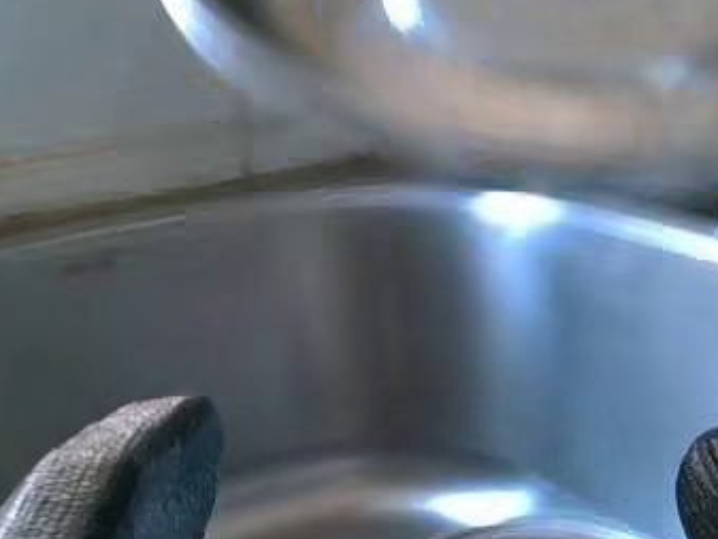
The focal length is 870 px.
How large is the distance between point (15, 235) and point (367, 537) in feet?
0.856

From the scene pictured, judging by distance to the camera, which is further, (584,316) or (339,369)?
(339,369)

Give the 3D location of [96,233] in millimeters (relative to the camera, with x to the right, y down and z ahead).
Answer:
(-143, -19, 483)

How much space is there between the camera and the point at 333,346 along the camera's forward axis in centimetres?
52.5

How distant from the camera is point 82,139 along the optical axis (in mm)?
521

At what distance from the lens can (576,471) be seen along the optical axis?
1.527ft

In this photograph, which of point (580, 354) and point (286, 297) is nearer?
point (580, 354)

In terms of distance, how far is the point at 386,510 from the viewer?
0.515m

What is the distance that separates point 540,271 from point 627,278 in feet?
0.186

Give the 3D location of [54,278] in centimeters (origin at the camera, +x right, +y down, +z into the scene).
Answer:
(-16.2, 0.5, 47.0)

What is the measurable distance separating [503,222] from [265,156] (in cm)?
17.7

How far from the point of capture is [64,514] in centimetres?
6.6

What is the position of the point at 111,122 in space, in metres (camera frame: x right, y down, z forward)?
(-0.145, -0.085, 0.526)

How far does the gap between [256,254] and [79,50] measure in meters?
0.150

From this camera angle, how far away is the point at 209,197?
0.534 m

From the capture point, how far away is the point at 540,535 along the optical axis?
0.391 meters

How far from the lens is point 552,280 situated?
1.502ft

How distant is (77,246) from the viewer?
0.477 metres

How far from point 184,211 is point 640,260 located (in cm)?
25.6

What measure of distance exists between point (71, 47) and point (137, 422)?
1.535ft
